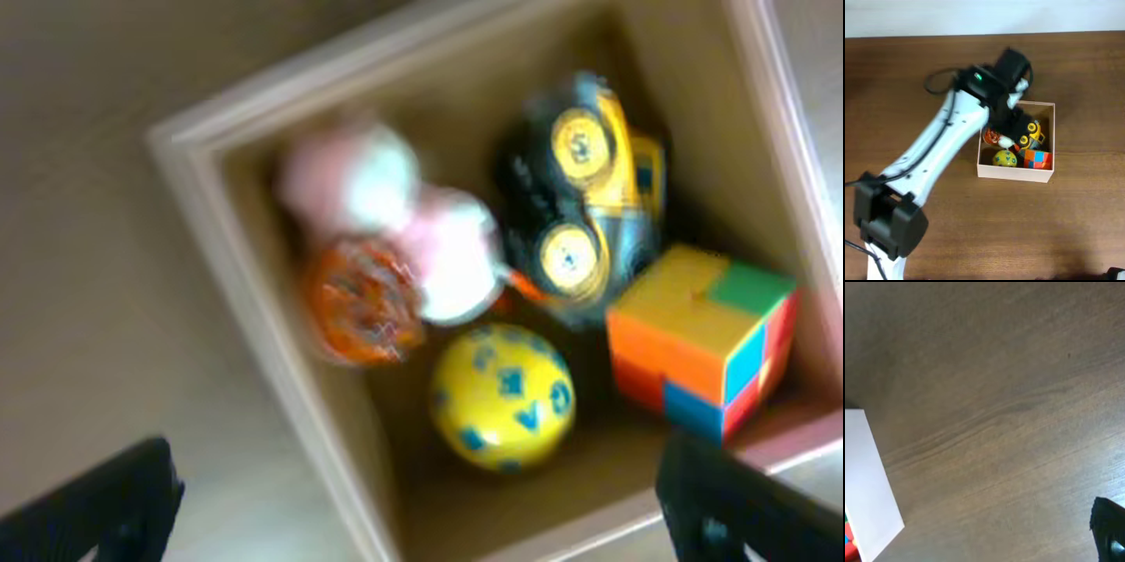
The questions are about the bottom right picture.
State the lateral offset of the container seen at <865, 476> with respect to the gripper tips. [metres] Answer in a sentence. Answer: Measured left/right from the fingertips, the container seen at <865, 476> sits 0.116 m left.
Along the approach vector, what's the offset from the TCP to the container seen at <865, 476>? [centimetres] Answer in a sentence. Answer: The gripper's remaining advance to be level with the container seen at <865, 476> is 18.9 cm.
